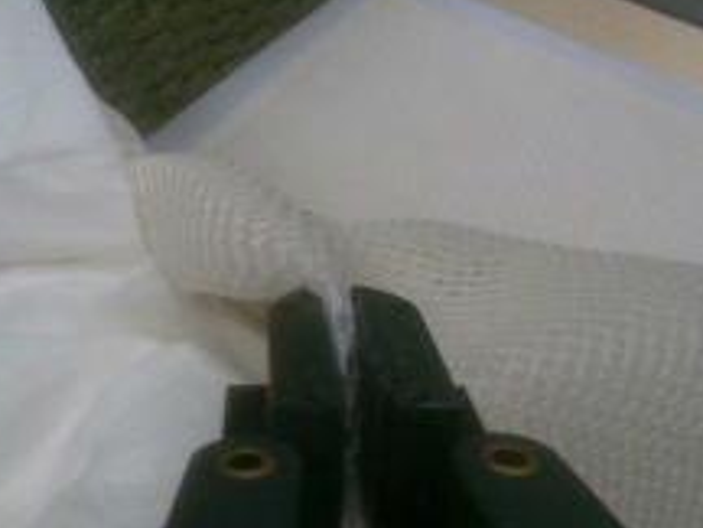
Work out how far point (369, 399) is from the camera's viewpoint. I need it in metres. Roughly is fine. 0.08
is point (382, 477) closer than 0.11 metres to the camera yes
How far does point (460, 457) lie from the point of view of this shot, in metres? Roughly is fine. 0.07
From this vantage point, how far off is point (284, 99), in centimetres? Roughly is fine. 38
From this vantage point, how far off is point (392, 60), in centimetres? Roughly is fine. 40
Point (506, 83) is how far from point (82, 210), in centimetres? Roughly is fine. 29
